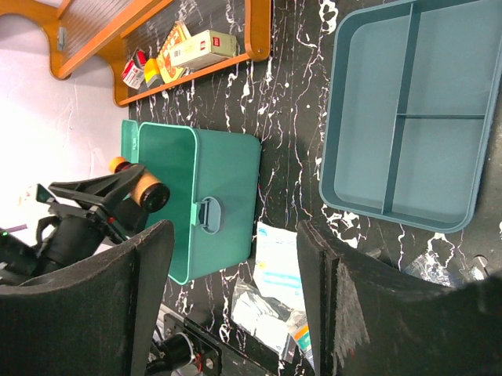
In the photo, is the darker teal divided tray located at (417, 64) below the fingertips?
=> No.
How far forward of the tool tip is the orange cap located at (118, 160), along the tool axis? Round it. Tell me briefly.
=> Around 24 centimetres forward.
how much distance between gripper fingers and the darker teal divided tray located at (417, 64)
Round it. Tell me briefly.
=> roughly 28 centimetres
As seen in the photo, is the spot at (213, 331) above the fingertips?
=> No.
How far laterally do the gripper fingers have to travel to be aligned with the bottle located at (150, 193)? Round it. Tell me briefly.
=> Should be 12 centimetres to the left.
